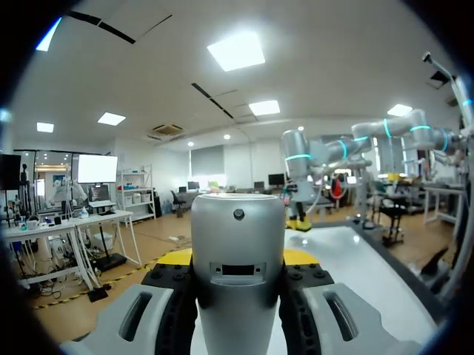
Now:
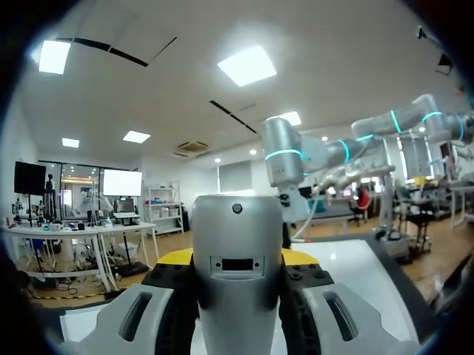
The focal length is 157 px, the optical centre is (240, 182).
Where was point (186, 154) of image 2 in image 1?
[159, 138]
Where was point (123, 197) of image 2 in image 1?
[98, 184]
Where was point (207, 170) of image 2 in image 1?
[180, 154]
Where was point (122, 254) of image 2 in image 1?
[98, 245]
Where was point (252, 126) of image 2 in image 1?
[229, 110]
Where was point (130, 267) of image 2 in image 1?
[108, 259]
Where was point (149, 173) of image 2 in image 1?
[122, 157]
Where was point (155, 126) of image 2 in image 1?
[131, 110]
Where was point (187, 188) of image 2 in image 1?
[159, 172]
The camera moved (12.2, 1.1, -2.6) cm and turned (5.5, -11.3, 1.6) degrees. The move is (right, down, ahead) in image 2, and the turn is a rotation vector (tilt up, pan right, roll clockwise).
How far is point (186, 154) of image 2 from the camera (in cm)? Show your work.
Same point in image 1: (159, 138)
Lens distortion: too large to triangulate
Depth ≈ 494.5 cm
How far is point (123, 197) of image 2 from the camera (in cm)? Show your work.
Same point in image 1: (98, 184)
Lens distortion: too large to triangulate
Depth ≈ 178.2 cm
